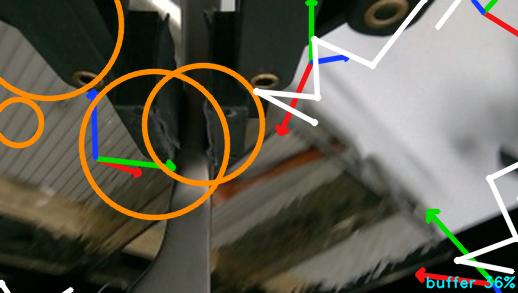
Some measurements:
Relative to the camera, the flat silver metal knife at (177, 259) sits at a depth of 79 millimetres.
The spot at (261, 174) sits 372 millimetres from the camera.
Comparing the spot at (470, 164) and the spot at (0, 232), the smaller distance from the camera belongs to the spot at (0, 232).
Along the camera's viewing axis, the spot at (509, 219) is 701 millimetres out.
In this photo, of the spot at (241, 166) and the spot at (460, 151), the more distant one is the spot at (460, 151).
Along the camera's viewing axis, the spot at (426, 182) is 450 millimetres out.
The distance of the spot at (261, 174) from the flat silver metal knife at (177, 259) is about 294 millimetres.
